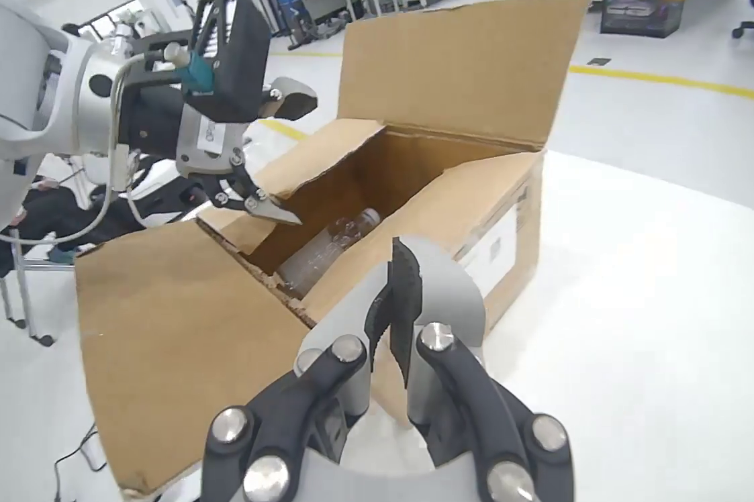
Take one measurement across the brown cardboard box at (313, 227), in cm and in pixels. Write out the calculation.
True span ≈ 39.3 cm
Edge pixels: (82, 340), (555, 110)
Span in pixels = sqrt((555 - 82)^2 + (340 - 110)^2) = 526 px
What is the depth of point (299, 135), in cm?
248.6
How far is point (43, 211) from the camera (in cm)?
139.4
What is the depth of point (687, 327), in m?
0.292
